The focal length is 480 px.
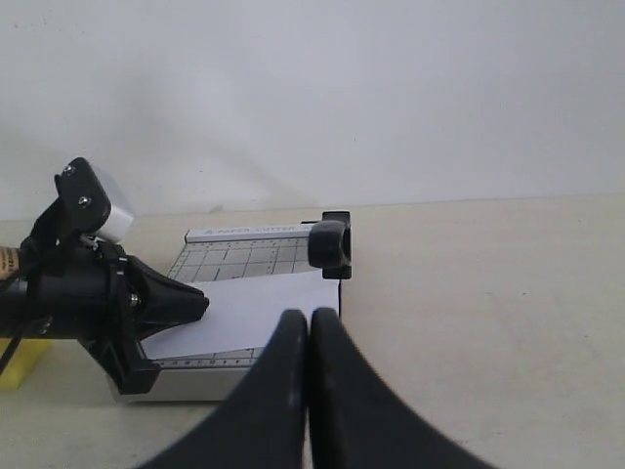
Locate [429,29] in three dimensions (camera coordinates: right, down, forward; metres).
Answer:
(0.140, -0.219, 0.577)

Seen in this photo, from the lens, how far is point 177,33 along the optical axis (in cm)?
60.5

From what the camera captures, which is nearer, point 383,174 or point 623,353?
point 623,353

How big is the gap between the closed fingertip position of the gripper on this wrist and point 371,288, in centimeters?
39.7

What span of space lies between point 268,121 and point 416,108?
0.643 feet

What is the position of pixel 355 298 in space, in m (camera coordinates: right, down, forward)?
(0.046, 0.087, 0.496)

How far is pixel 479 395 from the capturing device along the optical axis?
371mm

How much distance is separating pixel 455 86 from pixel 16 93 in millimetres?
585

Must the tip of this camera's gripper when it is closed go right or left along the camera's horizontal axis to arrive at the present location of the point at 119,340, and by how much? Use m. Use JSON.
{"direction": "left", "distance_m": 0.124}

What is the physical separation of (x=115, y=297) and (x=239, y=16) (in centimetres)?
39.9

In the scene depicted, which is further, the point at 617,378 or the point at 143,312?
the point at 617,378

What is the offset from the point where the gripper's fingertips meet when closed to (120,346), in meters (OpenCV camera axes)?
(-0.122, 0.053, 0.192)

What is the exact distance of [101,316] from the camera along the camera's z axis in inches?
12.71

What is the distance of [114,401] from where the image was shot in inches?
15.85

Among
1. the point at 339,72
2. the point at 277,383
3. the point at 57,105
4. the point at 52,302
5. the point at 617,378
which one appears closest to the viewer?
the point at 277,383

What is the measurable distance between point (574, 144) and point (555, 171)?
4.2 cm

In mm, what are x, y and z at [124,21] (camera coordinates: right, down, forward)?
(-232, -240, 604)

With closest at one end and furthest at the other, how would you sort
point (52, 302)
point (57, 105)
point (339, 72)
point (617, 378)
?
point (52, 302) < point (617, 378) < point (339, 72) < point (57, 105)

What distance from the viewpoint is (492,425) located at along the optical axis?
1.136ft

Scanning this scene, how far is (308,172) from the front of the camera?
2.227 ft

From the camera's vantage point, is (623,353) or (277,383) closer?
(277,383)

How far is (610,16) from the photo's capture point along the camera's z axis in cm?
55.4

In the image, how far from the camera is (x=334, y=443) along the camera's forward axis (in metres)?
0.066

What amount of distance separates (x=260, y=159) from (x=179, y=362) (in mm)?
353

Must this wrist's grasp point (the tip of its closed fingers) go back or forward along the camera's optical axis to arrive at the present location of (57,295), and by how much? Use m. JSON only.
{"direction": "forward", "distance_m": 0.181}

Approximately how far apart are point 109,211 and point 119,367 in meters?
0.103

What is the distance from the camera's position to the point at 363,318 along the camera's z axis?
468mm
